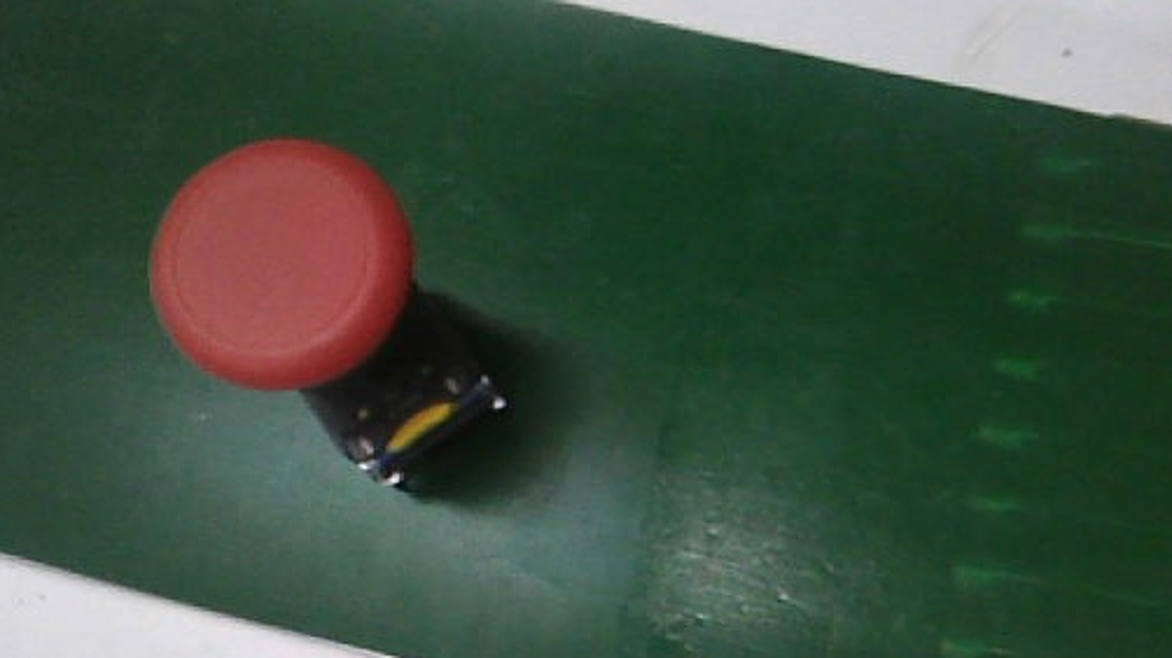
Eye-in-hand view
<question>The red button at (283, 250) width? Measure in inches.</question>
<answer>1.5</answer>
